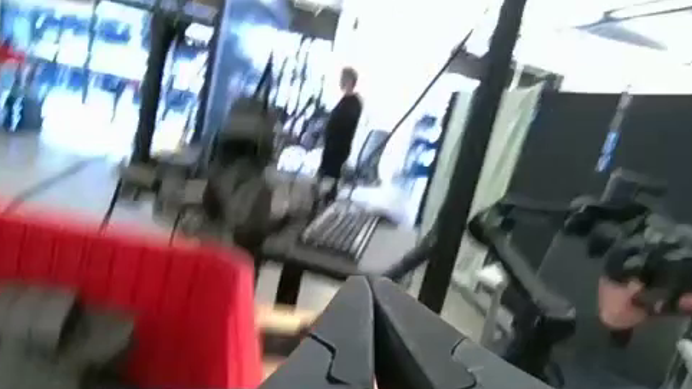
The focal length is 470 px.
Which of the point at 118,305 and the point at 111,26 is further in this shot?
the point at 111,26

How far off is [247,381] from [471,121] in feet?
1.76

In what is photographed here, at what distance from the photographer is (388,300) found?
9.1 centimetres

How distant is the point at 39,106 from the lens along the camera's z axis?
5078 mm

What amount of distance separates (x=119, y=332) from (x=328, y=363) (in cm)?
48.9

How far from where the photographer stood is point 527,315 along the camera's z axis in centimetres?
87.6

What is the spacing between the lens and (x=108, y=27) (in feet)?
16.57

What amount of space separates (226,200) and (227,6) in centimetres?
74.4

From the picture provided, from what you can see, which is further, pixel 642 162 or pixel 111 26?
pixel 111 26

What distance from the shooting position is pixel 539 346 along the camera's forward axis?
2.834 ft

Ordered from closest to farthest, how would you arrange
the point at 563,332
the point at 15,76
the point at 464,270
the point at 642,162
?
the point at 563,332, the point at 642,162, the point at 464,270, the point at 15,76

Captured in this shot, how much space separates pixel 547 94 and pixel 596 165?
0.85 metres

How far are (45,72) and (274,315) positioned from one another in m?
5.50

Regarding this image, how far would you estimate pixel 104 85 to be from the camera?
5.16 metres

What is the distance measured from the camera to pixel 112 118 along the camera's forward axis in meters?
5.24

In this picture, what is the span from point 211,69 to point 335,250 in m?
0.51

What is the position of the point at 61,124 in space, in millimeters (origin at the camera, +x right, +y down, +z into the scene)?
(-3252, -804, 5165)

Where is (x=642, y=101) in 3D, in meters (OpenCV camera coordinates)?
(1.696, -0.533, 2.735)

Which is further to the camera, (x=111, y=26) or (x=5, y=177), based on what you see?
(x=111, y=26)

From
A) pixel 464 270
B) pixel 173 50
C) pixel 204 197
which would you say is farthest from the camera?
pixel 464 270

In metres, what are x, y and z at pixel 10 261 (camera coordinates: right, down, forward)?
(-0.377, 0.076, 0.501)

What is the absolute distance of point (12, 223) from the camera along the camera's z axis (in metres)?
0.49

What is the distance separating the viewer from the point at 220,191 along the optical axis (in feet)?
1.64
